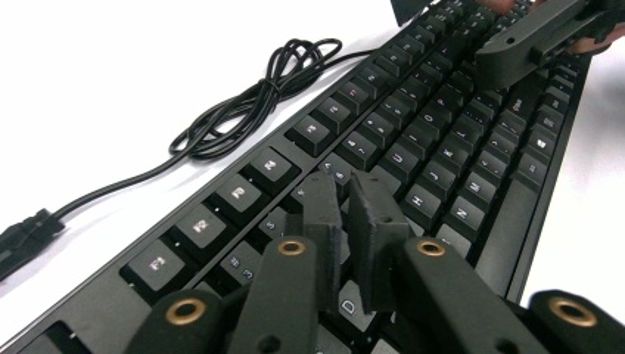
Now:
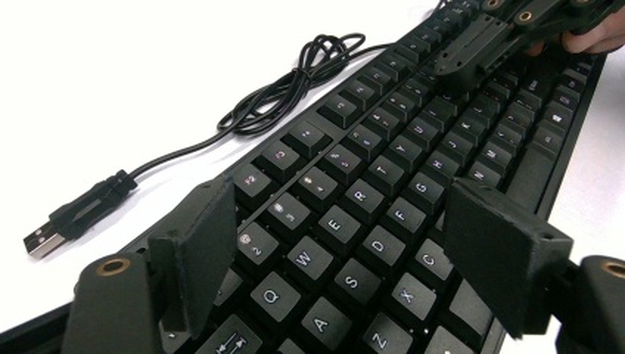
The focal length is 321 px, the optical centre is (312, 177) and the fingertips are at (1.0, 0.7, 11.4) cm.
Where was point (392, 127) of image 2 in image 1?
[369, 156]
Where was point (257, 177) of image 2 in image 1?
[209, 222]
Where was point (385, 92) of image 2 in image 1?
[361, 112]
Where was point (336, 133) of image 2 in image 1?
[305, 163]
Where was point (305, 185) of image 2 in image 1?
[267, 230]
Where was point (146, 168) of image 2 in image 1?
[77, 205]
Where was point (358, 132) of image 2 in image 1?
[331, 161]
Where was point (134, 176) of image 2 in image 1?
[61, 216]
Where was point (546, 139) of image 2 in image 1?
[530, 168]
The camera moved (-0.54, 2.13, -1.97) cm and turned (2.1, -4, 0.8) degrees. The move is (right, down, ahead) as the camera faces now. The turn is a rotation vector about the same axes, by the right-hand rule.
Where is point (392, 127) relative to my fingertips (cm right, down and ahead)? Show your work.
Same point in image 1: (369, 156)
Lens distortion: small
Without the rotation = (369, 156) rotated by (-2.1, 4, -0.8) degrees = (392, 167)
Disparity in y = 167 - 127 = 40 px
Pixels from centre = 167 - 177 = -10 px
Depth = (focal length * move down - pixels from centre * move ahead) / disparity = (321 * 2.13 - (-10) * (-1.97)) / 40 = (683.73 - 19.7) / 40 = 664.03 / 40 = 16.6 cm
Right of the camera = (x - centre x) * depth / focal length = (392 - 312) * 16.6 / 321 = 4.1 cm
Down from the camera = (y - centre y) * depth / focal length = (127 - 177) * 16.6 / 321 = -2.6 cm
Offset = (right, down, depth) - fingertips = (4.1, -2.6, 16.6) - (1.0, 0.7, 11.4) = (3.1, -3.3, 5.2) cm
If I closed now, would that point be between the fingertips? no
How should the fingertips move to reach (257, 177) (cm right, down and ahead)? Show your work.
Same point in image 1: (209, 222)
Lens distortion: small
Without the rotation = (209, 222) rotated by (-2.1, 4, -0.8) degrees = (233, 234)
Disparity in y = 234 - 177 = 57 px
Pixels from centre = 234 - 177 = 57 px
Depth = (focal length * move down - pixels from centre * move ahead) / disparity = (321 * 2.13 - 57 * (-1.97)) / 57 = (683.73 - (-112.29)) / 57 = 796.02 / 57 = 14.0 cm
Right of the camera = (x - centre x) * depth / focal length = (257 - 312) * 14.0 / 321 = -2.4 cm
Down from the camera = (y - centre y) * depth / focal length = (177 - 177) * 14.0 / 321 = 0.0 cm
Offset = (right, down, depth) - fingertips = (-2.4, 0.0, 14.0) - (1.0, 0.7, 11.4) = (-3.4, -0.7, 2.6) cm
If I closed now, would that point be between the fingertips? no
